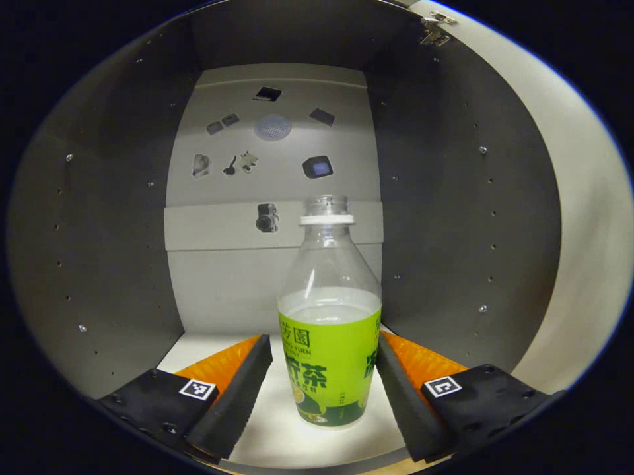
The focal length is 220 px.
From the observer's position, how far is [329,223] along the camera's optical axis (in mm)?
115

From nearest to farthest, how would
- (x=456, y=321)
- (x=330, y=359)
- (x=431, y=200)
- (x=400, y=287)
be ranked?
(x=330, y=359)
(x=456, y=321)
(x=431, y=200)
(x=400, y=287)

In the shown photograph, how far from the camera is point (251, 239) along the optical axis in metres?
0.301

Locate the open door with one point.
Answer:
(592, 231)

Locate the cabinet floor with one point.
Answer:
[269, 435]

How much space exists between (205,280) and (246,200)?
155mm

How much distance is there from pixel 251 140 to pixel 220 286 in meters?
0.268

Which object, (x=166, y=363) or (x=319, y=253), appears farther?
(x=166, y=363)

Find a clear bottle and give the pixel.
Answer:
[329, 355]

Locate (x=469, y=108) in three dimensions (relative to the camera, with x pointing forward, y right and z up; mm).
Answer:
(123, 146, 141)

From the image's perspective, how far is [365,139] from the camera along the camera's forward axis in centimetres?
33.6

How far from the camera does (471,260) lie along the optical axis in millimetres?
157

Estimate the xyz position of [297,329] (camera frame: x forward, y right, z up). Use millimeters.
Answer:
(99, -10, -54)

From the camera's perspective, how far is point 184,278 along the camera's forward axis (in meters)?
0.282

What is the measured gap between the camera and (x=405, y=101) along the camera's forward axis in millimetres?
223

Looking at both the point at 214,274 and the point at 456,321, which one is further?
the point at 214,274

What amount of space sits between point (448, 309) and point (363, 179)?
0.262 metres

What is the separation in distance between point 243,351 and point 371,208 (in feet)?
0.948

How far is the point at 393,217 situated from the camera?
0.978 ft

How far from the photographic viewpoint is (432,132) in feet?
0.618

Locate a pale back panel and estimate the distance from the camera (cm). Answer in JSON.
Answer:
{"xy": [274, 264], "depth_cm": 30.9}
